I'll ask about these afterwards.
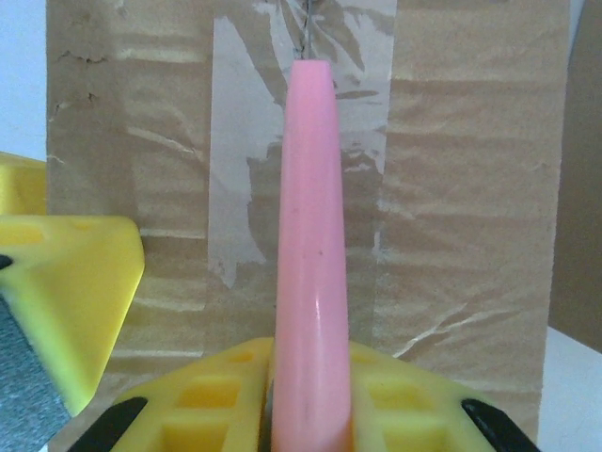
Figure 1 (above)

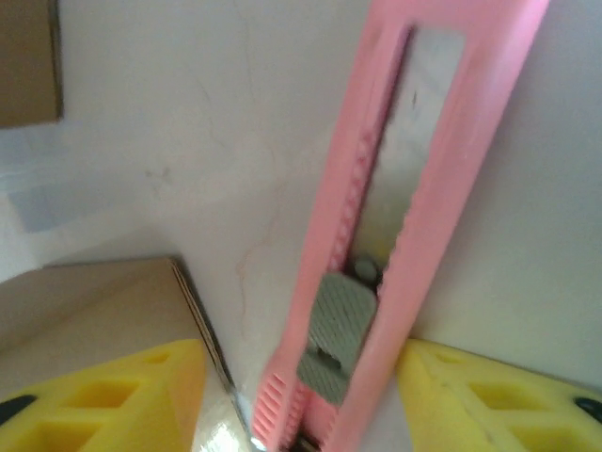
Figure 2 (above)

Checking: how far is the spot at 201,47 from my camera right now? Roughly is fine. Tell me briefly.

95 mm.

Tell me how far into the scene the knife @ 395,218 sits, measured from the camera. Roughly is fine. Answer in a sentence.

That's 76 mm.

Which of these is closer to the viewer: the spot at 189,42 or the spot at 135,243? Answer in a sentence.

The spot at 189,42 sits closer.

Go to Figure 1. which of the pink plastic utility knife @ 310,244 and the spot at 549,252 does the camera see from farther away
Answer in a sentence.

My answer is the spot at 549,252.

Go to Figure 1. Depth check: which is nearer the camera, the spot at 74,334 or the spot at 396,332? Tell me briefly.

Going with the spot at 74,334.

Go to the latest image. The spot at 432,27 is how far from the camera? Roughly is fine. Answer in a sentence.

I'd estimate 59 mm.

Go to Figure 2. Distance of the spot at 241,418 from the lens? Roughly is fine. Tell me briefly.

Close to 159 mm.

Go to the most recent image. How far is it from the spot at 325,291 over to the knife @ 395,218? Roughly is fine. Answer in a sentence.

The distance is about 23 mm.

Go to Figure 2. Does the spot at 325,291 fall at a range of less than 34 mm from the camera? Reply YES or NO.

NO

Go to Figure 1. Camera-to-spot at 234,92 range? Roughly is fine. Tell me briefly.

About 94 mm.

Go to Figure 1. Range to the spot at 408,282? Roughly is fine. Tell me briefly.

Roughly 97 mm.

